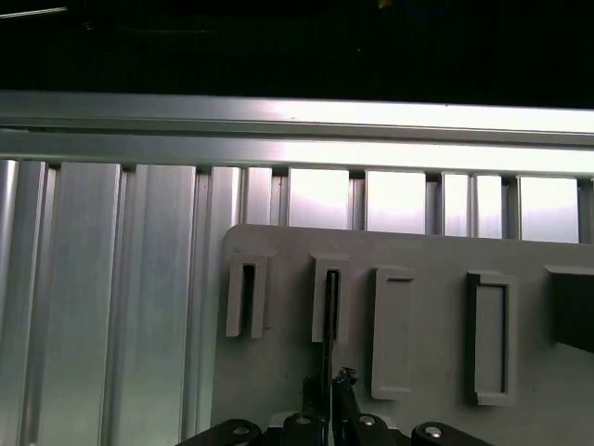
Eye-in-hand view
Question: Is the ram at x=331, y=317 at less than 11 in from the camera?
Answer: yes

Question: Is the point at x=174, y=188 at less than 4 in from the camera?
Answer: no

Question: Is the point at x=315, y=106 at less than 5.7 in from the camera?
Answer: no

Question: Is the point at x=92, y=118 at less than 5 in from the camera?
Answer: no

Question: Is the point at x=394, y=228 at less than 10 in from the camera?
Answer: yes

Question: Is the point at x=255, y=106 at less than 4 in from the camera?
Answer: no

